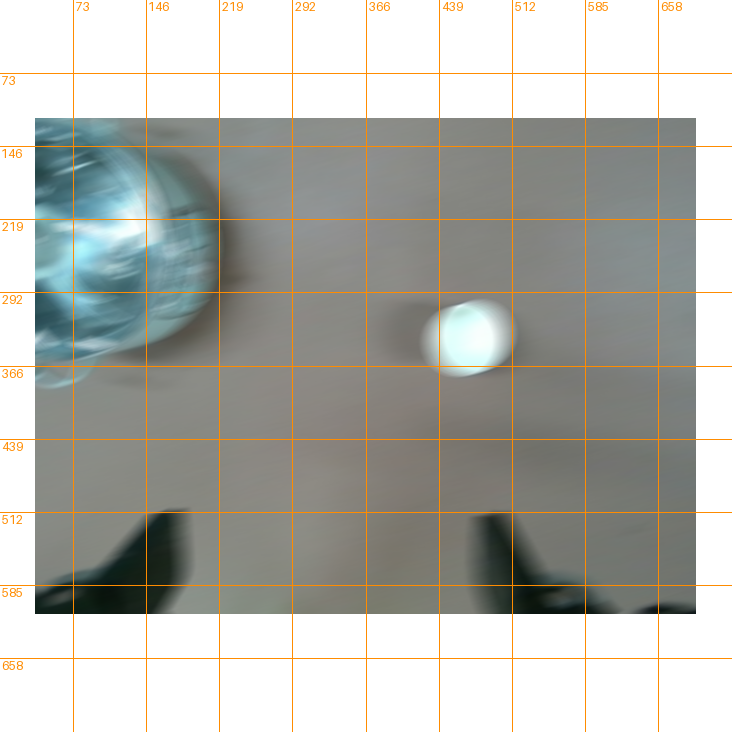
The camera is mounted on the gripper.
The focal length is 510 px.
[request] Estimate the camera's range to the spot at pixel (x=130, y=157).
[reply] About 48.5cm from the camera.
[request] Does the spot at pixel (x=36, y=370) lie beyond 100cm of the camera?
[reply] no
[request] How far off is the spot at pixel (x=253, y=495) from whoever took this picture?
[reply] That's 68.2cm.
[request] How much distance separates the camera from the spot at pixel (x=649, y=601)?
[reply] About 66.2cm.
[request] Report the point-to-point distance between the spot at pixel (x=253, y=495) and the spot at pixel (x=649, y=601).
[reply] Approximately 53.8cm.
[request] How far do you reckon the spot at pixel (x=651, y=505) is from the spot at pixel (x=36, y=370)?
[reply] Around 74.8cm, point to point.
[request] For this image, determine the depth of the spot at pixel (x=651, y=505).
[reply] About 63.8cm.
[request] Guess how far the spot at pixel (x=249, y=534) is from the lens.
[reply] Depth: 69.3cm.
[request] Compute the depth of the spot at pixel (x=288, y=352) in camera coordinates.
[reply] 63.9cm or so.
